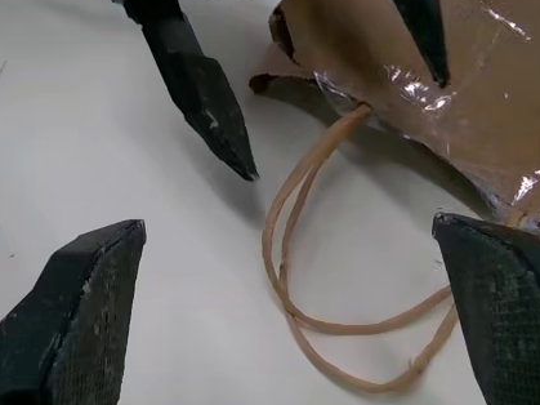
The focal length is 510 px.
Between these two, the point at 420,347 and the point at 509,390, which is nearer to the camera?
the point at 509,390

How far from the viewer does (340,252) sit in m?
0.195

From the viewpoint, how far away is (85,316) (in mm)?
68

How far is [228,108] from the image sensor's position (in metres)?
0.183

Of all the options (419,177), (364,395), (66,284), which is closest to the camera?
(66,284)

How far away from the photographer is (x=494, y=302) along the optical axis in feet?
0.268

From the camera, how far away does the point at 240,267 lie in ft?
0.620

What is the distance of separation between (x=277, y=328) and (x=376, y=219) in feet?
0.196

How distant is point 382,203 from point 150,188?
9.4 cm

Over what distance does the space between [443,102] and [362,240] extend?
0.214 ft

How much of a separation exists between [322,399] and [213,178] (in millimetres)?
94

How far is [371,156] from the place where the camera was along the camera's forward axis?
219mm

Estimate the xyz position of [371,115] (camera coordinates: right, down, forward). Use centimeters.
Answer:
(4.3, -3.7, 21.6)

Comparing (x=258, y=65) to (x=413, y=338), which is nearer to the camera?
(x=413, y=338)

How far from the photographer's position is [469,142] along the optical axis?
0.208 m

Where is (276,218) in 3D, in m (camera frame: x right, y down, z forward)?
(0.003, 0.006, 0.201)

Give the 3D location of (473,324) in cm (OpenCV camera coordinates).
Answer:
(3.5, 2.1, 9.0)

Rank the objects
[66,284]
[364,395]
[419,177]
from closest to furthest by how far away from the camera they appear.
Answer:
[66,284], [364,395], [419,177]

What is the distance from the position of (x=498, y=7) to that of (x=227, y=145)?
0.122 metres

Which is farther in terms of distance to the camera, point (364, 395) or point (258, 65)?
point (258, 65)

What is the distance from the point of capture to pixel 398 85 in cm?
20.8

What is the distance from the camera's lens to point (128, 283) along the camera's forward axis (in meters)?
0.092

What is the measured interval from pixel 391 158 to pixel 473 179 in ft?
0.110
